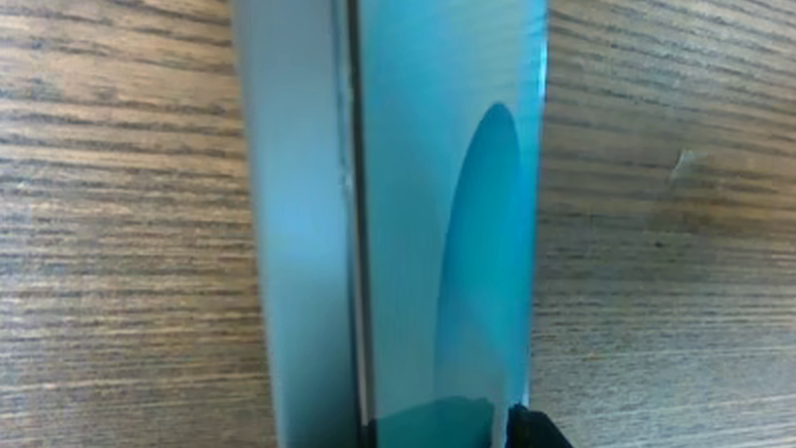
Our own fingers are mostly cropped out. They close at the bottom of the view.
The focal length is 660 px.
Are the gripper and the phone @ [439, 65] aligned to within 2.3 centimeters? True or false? False
